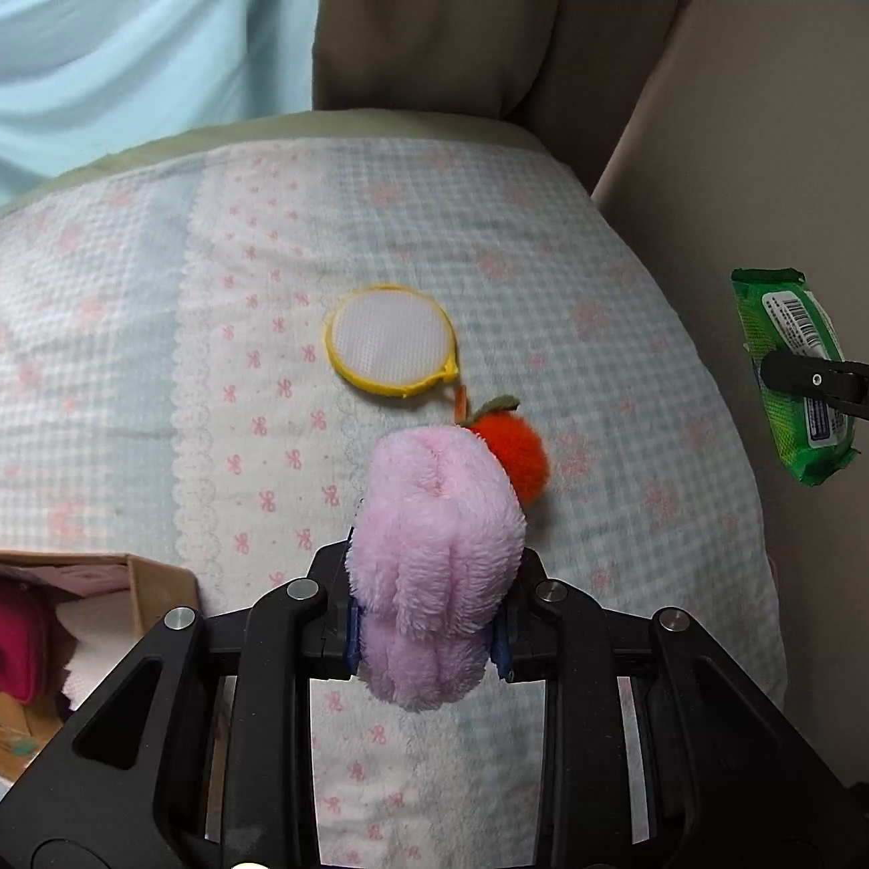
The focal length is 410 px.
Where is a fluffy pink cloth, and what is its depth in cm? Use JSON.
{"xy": [436, 544], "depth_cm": 7.6}
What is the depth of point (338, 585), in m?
0.084
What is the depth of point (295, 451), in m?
0.301
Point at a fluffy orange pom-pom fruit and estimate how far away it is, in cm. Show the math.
Pixel: (507, 436)
Edges: (491, 412), (543, 489)
Apparent span = sqrt((543 - 491)**2 + (489 - 412)**2) = 93 px
True span ~ 6.3 cm
Depth = focal length * true span / apparent span = 410 * 6.3 / 93 = 27.8 cm
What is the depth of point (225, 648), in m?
0.064
